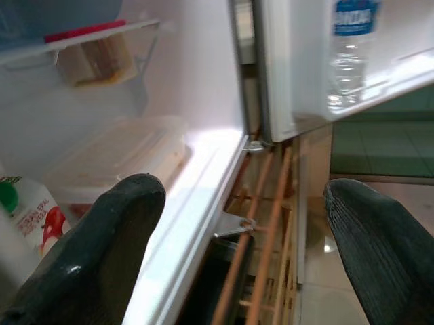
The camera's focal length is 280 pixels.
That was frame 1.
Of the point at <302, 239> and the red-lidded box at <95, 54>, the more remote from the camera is the point at <302, 239>.
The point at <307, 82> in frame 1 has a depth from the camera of 38.1 centimetres.
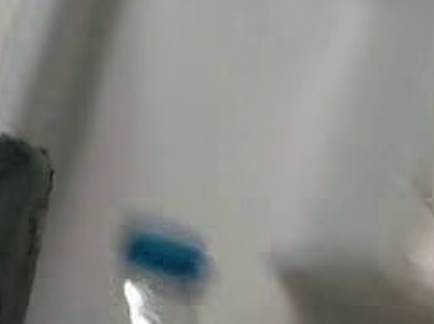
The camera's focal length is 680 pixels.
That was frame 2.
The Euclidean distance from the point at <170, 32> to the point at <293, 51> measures 5.1 centimetres.
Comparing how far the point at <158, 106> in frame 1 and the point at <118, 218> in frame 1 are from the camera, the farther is the point at <158, 106> in frame 1.
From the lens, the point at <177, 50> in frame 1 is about 41.0 centimetres away.
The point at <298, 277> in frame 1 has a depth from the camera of 85.7 centimetres.
